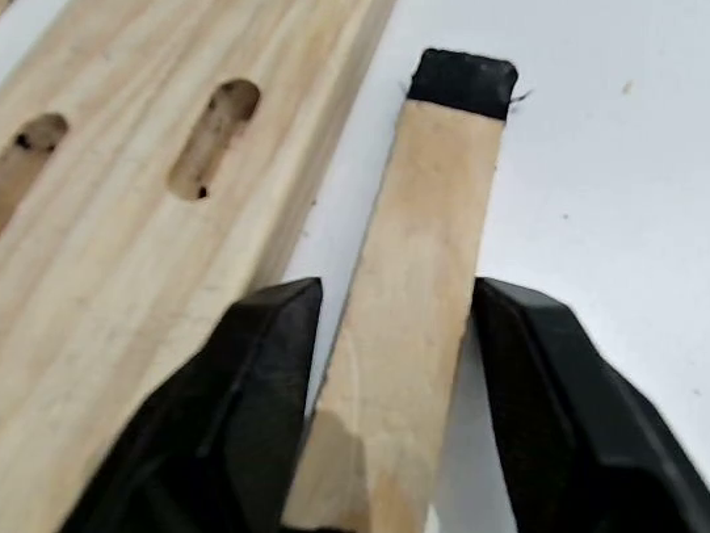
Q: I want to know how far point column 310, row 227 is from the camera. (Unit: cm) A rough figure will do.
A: 11 cm
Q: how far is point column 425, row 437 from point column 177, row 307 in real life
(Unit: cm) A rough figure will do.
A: 6 cm
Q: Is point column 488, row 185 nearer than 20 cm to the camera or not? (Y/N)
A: Y
